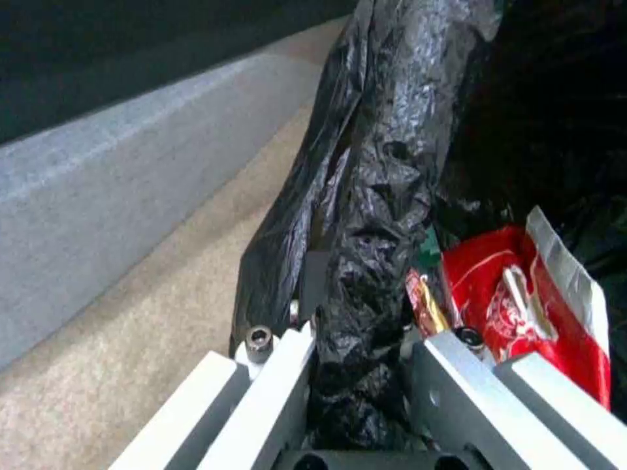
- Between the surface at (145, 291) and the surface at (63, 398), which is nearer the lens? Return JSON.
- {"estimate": "surface at (63, 398)"}
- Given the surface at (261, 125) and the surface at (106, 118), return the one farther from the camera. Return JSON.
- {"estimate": "surface at (261, 125)"}
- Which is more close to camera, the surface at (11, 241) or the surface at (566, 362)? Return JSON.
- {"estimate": "surface at (566, 362)"}
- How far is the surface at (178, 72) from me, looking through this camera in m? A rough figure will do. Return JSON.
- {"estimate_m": 0.37}
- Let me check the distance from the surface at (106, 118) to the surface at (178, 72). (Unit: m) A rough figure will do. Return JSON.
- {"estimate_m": 0.09}
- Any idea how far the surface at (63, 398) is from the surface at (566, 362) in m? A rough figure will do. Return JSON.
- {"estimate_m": 0.48}
